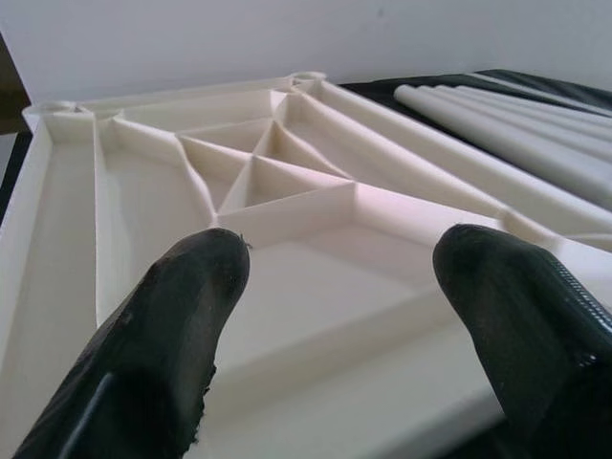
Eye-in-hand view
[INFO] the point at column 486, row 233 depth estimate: 87 mm
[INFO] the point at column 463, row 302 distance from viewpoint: 88 mm
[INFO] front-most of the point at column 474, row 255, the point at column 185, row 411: The point at column 185, row 411
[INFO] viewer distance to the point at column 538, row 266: 69 mm
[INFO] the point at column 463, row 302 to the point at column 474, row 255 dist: 11 mm
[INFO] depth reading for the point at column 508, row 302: 71 mm
